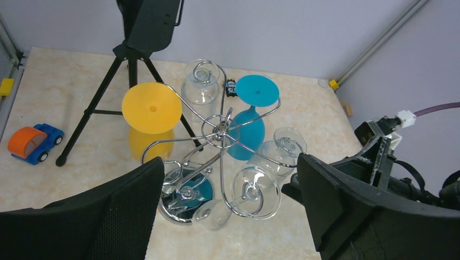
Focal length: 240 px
Find a tree and give the pixel. -> x=221, y=130
